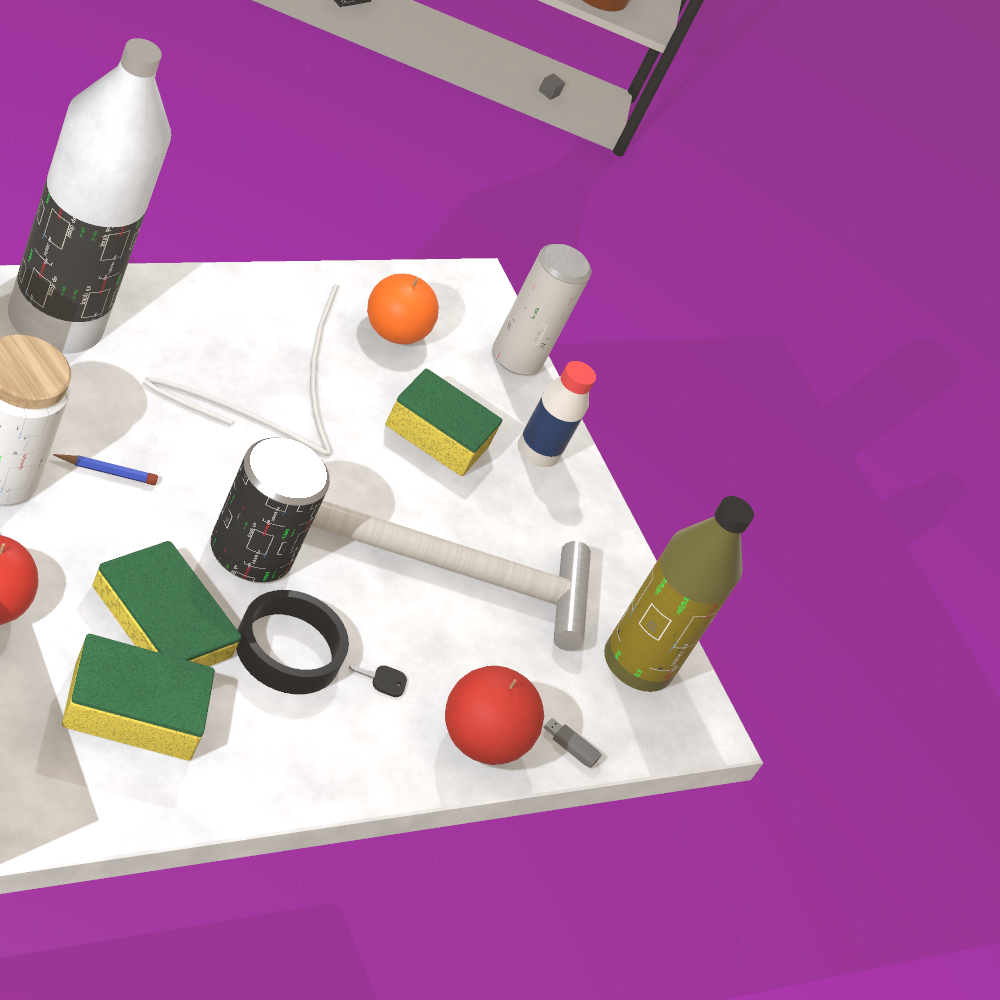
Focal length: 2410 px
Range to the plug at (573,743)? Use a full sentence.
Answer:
The camera is separated from the plug at (573,743) by 204 centimetres.
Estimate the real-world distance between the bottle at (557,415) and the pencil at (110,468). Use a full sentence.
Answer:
A straight line from the bottle at (557,415) to the pencil at (110,468) would be 42 centimetres long.
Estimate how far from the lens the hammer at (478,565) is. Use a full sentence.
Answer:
The depth of the hammer at (478,565) is 212 centimetres.
